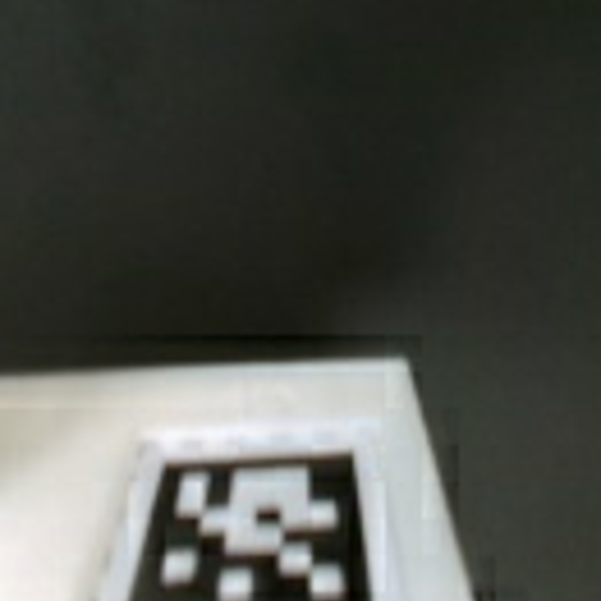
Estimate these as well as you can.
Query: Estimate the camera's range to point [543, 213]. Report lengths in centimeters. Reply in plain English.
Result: The depth is 11.1 centimetres.
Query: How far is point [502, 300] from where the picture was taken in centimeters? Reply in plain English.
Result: 11.3 centimetres, roughly.
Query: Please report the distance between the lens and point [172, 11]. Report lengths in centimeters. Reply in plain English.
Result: I'd say 10.2 centimetres.
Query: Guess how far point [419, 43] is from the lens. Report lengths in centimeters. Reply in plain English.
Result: Estimated at 10.5 centimetres.
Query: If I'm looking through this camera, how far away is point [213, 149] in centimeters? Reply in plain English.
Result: Point [213, 149] sits about 10.6 centimetres away.
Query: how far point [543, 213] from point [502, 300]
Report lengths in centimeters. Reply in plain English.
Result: Somewhere around 1.0 centimetres.
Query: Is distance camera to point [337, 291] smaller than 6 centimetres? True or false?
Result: False.
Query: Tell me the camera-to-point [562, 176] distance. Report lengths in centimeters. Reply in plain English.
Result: Looks like 11.0 centimetres.
